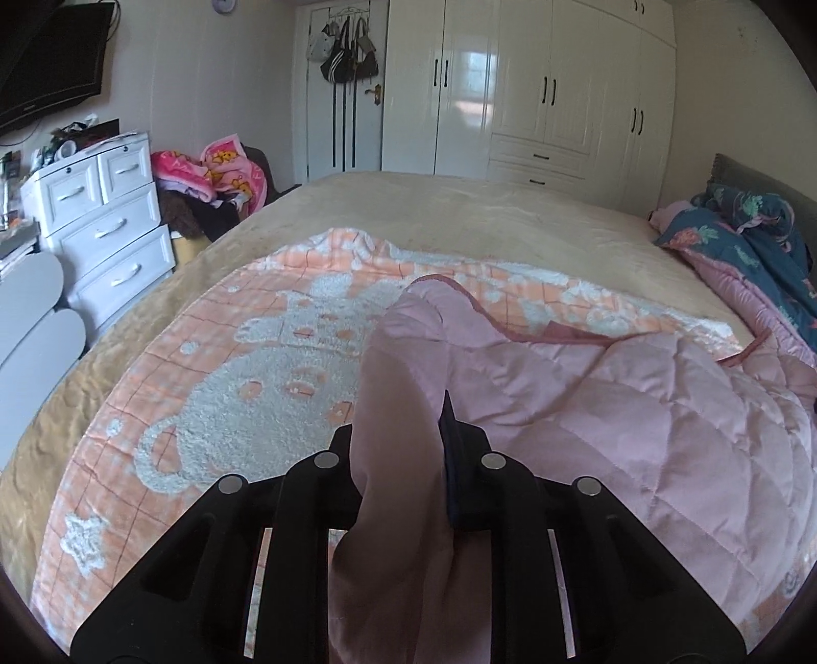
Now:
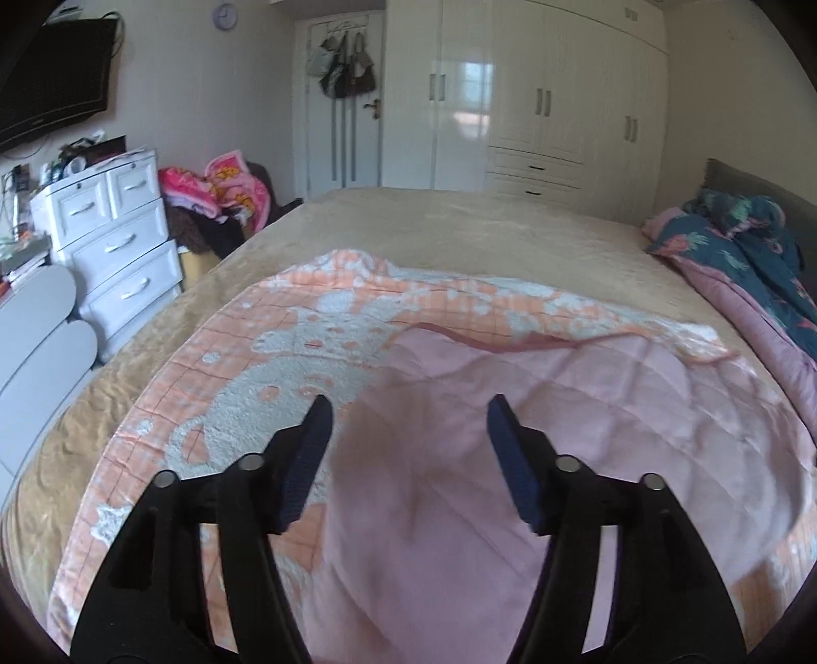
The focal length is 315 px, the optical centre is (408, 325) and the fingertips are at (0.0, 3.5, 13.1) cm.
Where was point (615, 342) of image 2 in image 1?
[649, 337]
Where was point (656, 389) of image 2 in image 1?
[703, 381]
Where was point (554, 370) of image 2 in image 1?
[586, 363]
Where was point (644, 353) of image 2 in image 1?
[678, 347]
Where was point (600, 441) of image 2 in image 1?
[666, 439]
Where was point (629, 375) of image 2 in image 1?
[674, 369]
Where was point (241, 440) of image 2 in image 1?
[216, 446]
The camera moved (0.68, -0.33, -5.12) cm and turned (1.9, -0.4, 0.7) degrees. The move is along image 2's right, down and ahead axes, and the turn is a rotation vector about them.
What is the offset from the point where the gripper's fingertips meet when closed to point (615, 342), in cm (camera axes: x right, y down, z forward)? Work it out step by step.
Match in image 1: (649, 337)
Lens distortion: too large to triangulate
Estimated depth ≈ 26.2 cm
Right of the camera ≈ 20.5 cm
Down from the camera ≈ 1.8 cm
Offset = (right, down, depth) - fingertips = (20.5, 1.8, 26.2) - (0.0, 3.5, 13.1) = (20.5, -1.7, 13.1) cm
Between the fingers? no
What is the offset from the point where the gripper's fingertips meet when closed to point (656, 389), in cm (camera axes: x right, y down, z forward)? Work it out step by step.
Match in image 1: (703, 381)
Lens distortion: too large to triangulate
Estimated depth ≈ 20.2 cm
Right of the camera ≈ 21.1 cm
Down from the camera ≈ 5.5 cm
Offset = (right, down, depth) - fingertips = (21.1, 5.5, 20.2) - (0.0, 3.5, 13.1) = (21.1, 2.0, 7.1) cm
Between the fingers? no
